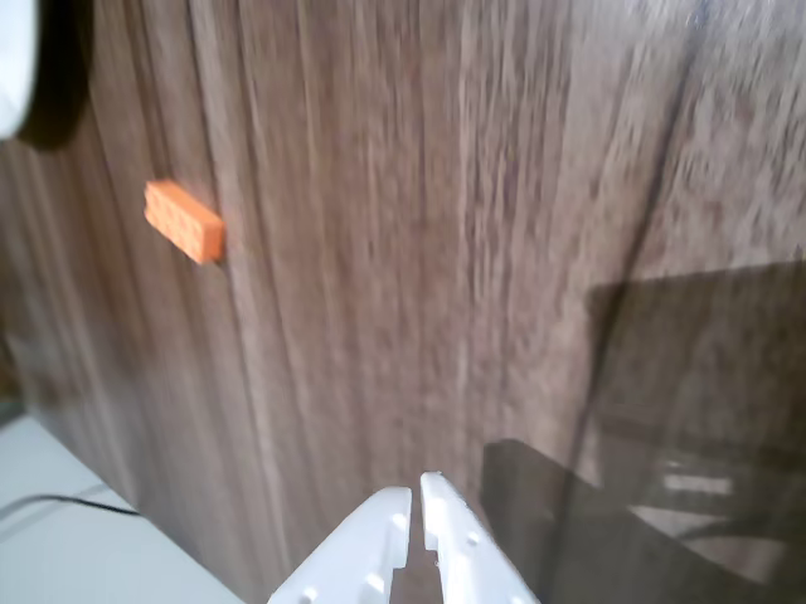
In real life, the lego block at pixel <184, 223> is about 4 cm long.
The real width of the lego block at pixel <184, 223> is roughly 2 cm.
